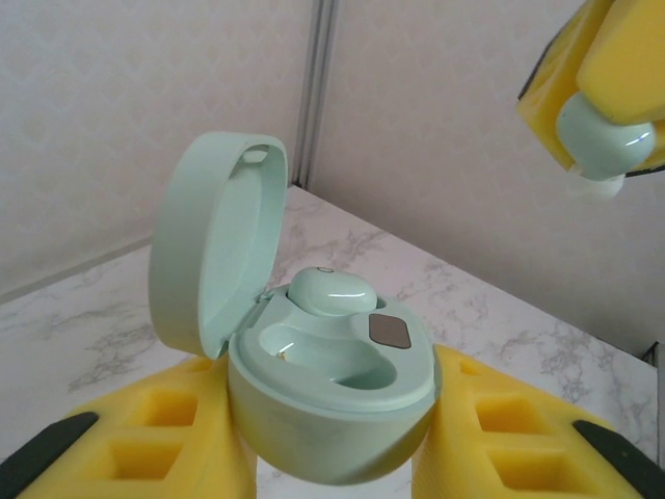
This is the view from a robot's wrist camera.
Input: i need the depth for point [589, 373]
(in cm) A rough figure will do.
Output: 56
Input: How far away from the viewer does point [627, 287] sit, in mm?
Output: 638
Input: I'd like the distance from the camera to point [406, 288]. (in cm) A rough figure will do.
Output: 65
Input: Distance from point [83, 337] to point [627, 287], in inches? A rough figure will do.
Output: 31
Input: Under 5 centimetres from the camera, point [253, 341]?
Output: no
